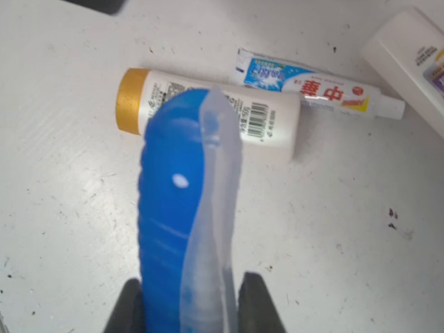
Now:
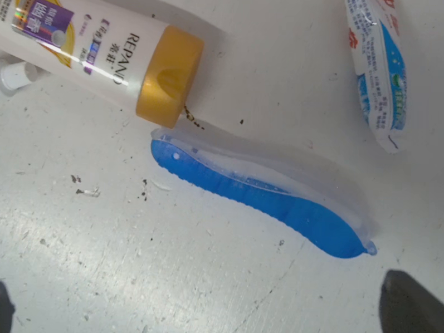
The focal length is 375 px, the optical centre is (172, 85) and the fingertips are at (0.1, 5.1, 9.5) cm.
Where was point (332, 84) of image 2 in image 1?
out of view
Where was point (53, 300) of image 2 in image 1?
[328, 300]
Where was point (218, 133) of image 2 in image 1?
out of view
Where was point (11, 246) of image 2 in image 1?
[307, 234]
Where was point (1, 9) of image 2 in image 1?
[421, 56]
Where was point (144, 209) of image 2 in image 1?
out of view
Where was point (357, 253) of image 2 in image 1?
out of view
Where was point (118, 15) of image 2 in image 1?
out of view
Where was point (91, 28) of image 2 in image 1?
out of view
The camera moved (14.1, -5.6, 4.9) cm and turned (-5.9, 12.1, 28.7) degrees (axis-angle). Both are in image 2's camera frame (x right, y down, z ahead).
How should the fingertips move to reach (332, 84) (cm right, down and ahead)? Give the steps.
Same point in image 1: out of view, so can't triangulate
Estimated depth ≈ 17.8 cm
Right of the camera = (x - centre x) * depth / focal length = (332 - 172) * 17.8 / 375 = 7.6 cm
Down from the camera = (y - centre y) * depth / focal length = (84 - 85) * 17.8 / 375 = 0.0 cm
Offset = (right, down, depth) - fingertips = (7.6, 0.0, 17.8) - (0.1, 5.1, 9.5) = (7.5, -5.1, 8.3) cm
Between the fingers? no
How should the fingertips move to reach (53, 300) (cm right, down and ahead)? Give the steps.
Same point in image 1: (328, 300)
Lens distortion: small
With the camera's turn undone = (328, 300) rotated by (5.9, -12.1, -28.7) degrees = (304, 168)
Shift in x = 304 - 53 = 251 px
Pixels from centre = 304 - 172 = 132 px
Depth = (focal length * move right - pixels from centre * move ahead) / shift = (375 * 14.1 - 132 * 4.9) / 251 = (5287.5 - 646.8) / 251 = 4640.7 / 251 = 18.5 cm
Right of the camera ≈ -5.9 cm
Down from the camera ≈ 9.9 cm
Offset = (right, down, depth) - fingertips = (-5.9, 9.9, 18.5) - (0.1, 5.1, 9.5) = (-6.0, 4.8, 9.0) cm
Between the fingers? no
